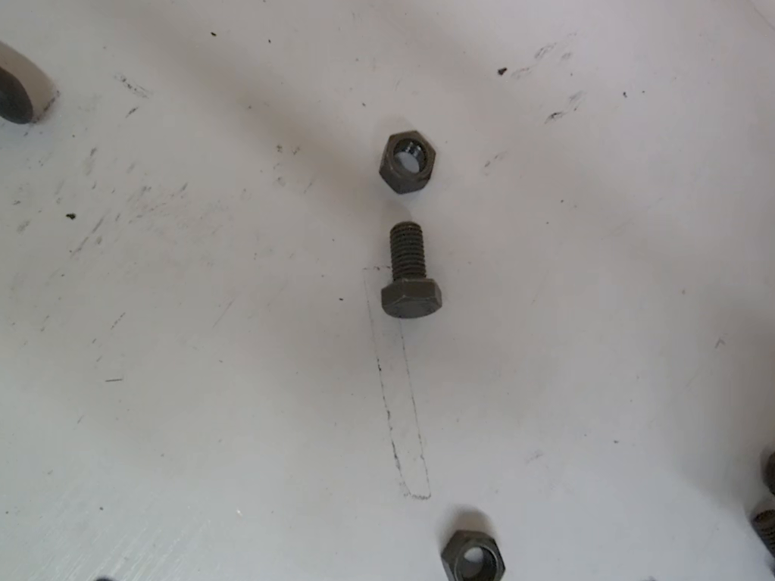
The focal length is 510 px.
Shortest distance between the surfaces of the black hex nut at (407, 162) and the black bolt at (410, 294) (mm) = 16
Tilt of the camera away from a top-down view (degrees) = 18
